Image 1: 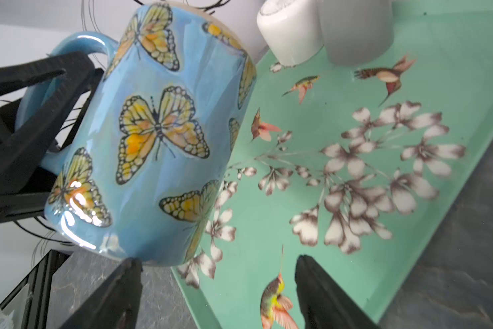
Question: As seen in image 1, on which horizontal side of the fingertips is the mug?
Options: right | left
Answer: left

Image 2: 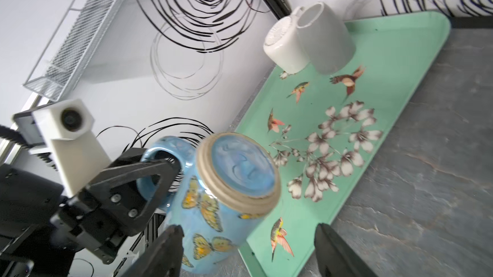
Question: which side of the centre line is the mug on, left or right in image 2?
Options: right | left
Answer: right

